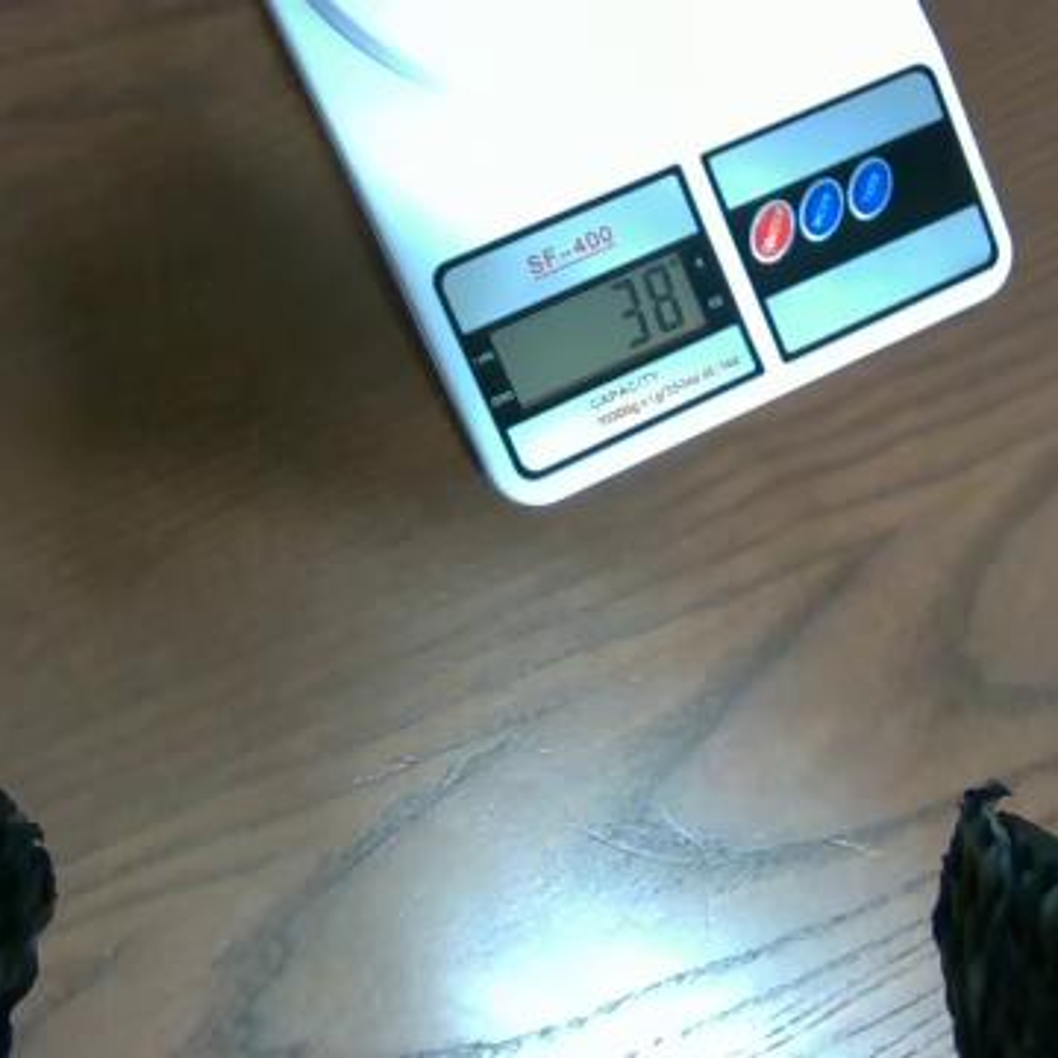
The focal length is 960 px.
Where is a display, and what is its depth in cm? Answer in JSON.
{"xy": [627, 318], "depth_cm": 23.2}
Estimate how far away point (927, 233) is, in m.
0.244
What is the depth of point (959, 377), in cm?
26.1
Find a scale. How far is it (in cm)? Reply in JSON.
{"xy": [674, 180], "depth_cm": 23.3}
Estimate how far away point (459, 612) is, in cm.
24.1
